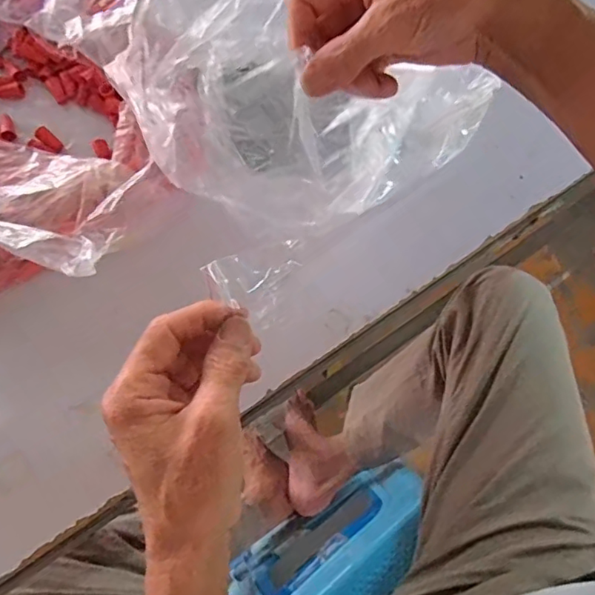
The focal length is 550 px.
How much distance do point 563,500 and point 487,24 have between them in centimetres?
42.9

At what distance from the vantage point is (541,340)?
60.7 cm

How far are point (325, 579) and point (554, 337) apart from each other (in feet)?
1.242

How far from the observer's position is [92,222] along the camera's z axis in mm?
346

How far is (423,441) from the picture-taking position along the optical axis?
753 mm

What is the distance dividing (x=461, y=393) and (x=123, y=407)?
454 millimetres

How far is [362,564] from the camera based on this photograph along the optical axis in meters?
0.588

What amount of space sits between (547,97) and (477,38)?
5.5 cm

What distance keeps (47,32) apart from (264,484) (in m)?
0.670

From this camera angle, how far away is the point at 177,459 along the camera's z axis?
10.48 inches

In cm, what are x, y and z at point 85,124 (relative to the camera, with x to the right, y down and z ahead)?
(-18.1, -14.7, 47.6)

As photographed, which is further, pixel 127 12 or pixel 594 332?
pixel 594 332

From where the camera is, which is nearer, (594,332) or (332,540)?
(332,540)

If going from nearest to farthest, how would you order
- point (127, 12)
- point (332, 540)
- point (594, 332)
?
point (127, 12), point (332, 540), point (594, 332)

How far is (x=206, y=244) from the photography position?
423 mm

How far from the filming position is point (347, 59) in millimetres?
313

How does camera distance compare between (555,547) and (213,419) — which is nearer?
(213,419)

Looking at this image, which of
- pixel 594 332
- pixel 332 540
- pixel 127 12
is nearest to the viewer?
pixel 127 12

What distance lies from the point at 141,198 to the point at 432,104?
25.4 centimetres

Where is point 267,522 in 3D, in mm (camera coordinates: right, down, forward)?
(-44, 340, 832)

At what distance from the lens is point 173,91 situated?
0.428m

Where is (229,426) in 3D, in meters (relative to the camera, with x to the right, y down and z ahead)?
(-0.034, 0.065, 0.276)

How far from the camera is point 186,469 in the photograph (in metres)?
0.265
